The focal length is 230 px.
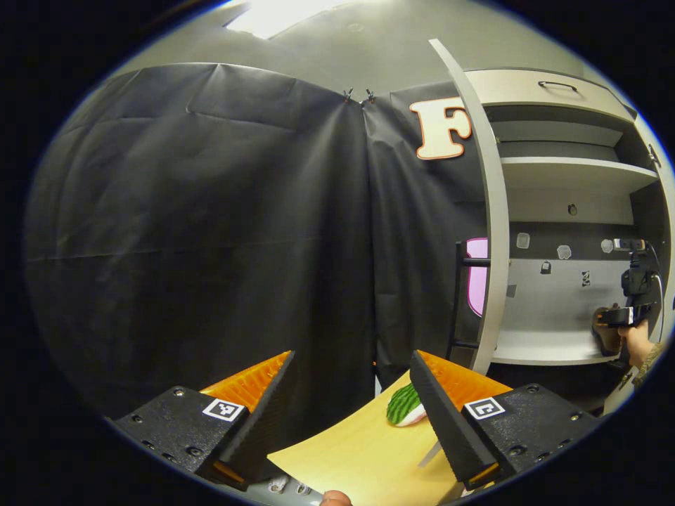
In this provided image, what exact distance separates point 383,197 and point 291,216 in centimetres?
43.2

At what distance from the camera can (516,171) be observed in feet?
1.239

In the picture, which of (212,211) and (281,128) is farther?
(281,128)

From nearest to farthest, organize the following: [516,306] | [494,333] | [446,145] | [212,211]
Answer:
[494,333], [212,211], [516,306], [446,145]

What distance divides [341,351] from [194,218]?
0.686 meters

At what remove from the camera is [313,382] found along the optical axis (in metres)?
0.655

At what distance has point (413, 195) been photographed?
31.50 inches

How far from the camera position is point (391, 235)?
878 mm

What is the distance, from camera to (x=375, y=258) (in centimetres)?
91.4

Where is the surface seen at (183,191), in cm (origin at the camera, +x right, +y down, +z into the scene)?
(-35.2, -15.9, 40.7)

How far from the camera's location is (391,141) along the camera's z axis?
2.738ft

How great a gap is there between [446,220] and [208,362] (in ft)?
2.925

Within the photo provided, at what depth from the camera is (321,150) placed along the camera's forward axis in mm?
709

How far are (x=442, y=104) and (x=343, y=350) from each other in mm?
1194

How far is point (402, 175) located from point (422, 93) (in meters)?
0.490

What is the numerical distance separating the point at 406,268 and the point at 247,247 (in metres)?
0.585

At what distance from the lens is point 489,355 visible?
162 mm

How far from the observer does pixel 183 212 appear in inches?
16.26

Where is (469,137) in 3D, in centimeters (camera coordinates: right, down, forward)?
(47.3, -48.9, 61.9)

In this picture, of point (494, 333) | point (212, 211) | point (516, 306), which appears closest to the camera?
point (494, 333)

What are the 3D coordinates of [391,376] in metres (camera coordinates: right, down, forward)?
(0.252, 0.680, 0.918)

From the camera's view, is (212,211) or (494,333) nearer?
(494,333)

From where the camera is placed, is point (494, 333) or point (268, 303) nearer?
point (494, 333)
